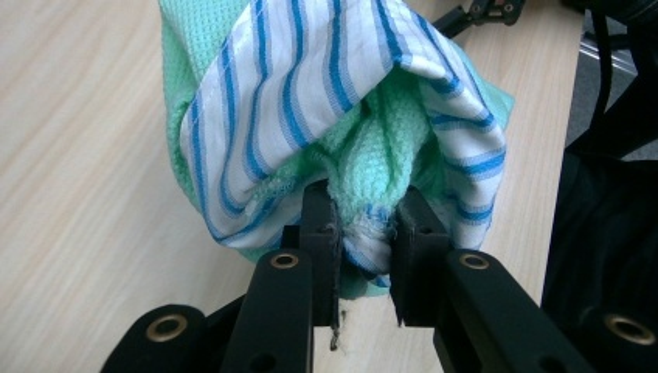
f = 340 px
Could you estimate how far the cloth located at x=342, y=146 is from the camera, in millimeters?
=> It's 96 mm away.
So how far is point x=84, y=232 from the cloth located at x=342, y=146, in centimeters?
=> They're about 20.1 cm apart.
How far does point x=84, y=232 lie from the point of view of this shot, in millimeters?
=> 212 mm or so.
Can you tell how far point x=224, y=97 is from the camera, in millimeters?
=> Depth: 87 mm.
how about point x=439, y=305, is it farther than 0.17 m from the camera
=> no
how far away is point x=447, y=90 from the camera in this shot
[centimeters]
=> Estimated at 7.4 cm.
